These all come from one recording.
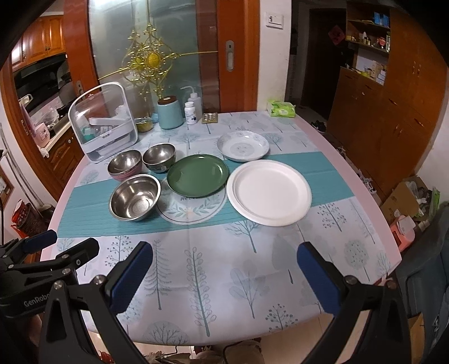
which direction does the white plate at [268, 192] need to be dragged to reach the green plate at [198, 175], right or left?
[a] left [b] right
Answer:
[a] left
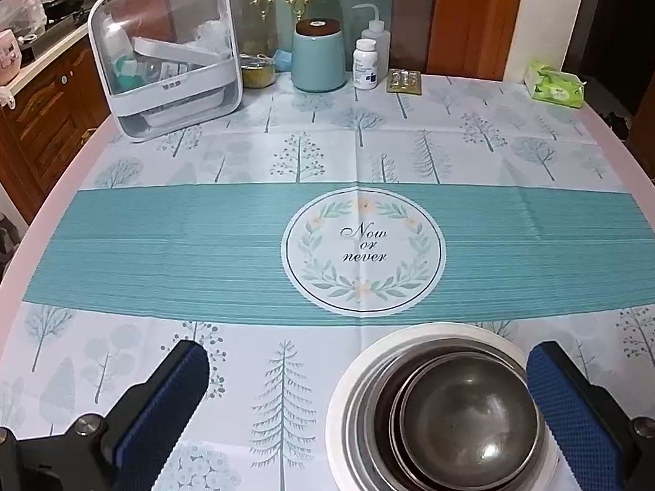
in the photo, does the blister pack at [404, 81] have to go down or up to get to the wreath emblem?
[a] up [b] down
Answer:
[b] down
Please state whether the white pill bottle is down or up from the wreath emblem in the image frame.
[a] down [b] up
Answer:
[b] up
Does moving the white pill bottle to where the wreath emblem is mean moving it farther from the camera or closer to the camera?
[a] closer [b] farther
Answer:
[a] closer
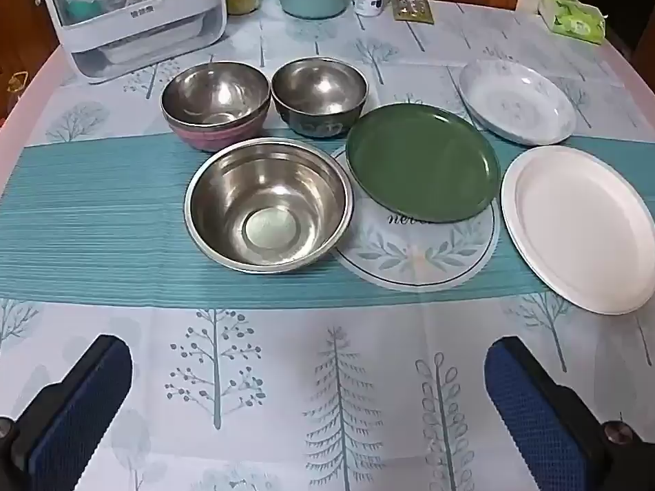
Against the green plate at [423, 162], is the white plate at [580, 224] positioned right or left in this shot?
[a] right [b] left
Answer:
[a] right
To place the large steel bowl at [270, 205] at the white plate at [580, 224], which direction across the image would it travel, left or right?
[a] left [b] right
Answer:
[b] right
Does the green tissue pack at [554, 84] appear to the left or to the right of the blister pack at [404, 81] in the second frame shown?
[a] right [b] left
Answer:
[a] right
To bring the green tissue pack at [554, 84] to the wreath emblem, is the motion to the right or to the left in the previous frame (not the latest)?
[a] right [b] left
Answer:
[b] left
